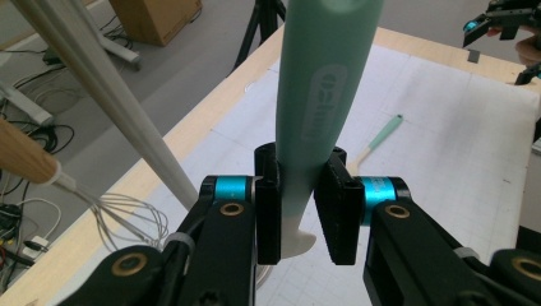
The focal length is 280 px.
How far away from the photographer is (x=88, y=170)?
127.1cm

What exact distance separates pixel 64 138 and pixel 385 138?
60.61 inches

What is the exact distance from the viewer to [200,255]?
58mm

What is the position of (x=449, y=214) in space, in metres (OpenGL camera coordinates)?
(0.266, -0.093, -0.409)

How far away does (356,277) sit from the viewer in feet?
1.21

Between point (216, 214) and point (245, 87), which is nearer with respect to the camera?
point (216, 214)

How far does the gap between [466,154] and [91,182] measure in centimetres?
137.6

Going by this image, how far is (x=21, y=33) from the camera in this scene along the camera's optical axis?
1863 millimetres

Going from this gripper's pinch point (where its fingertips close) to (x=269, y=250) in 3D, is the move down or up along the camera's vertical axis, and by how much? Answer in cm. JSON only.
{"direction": "down", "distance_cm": 2.4}

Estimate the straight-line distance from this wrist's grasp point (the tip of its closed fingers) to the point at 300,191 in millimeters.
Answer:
12

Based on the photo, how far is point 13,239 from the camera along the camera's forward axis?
109.4cm

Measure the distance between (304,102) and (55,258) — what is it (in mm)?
518

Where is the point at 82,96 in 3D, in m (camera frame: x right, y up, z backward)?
(-1.071, 0.321, -1.562)

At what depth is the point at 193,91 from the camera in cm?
152.1

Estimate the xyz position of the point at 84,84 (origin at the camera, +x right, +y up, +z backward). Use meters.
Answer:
(-0.094, 0.035, -0.140)

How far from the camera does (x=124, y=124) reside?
0.16 meters

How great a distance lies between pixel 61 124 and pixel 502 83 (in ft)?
5.92

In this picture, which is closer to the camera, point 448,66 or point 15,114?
point 448,66

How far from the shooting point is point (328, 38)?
0.06m

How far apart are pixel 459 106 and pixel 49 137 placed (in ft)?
5.65

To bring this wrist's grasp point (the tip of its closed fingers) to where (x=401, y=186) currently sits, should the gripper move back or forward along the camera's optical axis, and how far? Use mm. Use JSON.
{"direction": "back", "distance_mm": 27}

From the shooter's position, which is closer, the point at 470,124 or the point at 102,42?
the point at 470,124

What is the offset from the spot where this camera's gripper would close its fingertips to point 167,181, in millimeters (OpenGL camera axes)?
(-92, -16, -108)

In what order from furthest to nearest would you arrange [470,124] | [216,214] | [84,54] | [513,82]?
[513,82] > [470,124] > [84,54] > [216,214]

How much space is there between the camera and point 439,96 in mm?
542

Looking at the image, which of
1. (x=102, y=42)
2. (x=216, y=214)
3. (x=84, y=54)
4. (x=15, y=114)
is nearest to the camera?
(x=216, y=214)

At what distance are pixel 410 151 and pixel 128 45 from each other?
1.91 meters
